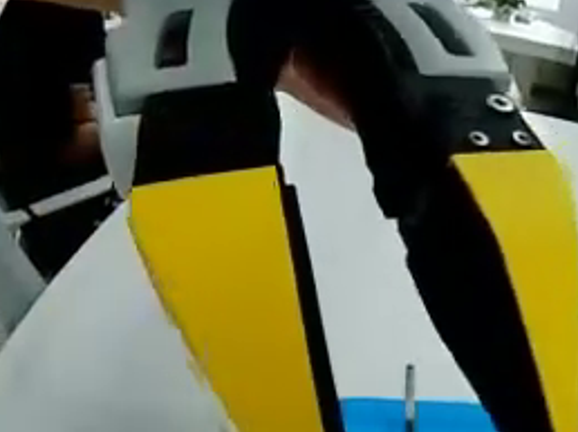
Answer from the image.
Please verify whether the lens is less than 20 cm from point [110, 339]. Nope.
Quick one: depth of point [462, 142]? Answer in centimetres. 7.5 cm.
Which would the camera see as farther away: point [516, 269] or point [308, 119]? Point [308, 119].
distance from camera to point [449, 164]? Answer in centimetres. 7.4 cm.
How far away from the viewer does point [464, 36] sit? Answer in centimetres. 9.2 cm.
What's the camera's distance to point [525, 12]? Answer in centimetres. 273.7 cm.
